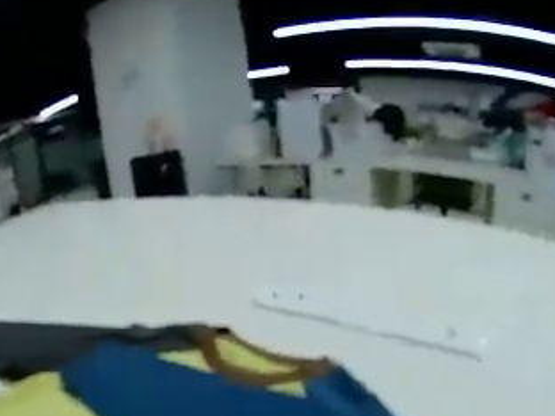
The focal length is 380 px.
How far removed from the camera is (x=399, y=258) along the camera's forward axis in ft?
2.035

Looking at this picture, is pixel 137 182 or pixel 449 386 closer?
pixel 449 386

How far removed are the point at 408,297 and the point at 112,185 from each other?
3.182m

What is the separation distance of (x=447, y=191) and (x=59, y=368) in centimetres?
327.2

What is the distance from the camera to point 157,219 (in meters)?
1.007

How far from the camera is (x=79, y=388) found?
283 mm

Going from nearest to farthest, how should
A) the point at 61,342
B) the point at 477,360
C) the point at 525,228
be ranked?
the point at 477,360, the point at 61,342, the point at 525,228

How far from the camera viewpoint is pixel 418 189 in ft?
10.436

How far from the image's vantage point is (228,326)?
1.341 feet

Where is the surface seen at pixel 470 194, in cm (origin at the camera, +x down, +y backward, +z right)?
(-22.2, -297.9, 168.1)

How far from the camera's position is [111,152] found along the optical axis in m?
3.118

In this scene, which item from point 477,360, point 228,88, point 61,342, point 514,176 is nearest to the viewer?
point 477,360

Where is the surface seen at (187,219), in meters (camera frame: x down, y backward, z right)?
(0.027, -0.961, -0.233)

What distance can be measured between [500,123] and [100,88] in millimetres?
5520

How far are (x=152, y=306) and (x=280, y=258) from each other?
0.796 feet

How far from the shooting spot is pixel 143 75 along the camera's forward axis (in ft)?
9.170

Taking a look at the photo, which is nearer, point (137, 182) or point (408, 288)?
point (408, 288)

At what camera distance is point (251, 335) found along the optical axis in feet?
1.287

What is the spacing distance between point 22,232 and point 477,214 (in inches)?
119.20

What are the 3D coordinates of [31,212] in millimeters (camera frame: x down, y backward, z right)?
(-47, -1532, -1168)

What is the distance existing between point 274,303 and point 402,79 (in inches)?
243.92

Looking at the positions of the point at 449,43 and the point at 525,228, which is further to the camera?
the point at 449,43

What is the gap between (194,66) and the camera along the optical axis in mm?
2866
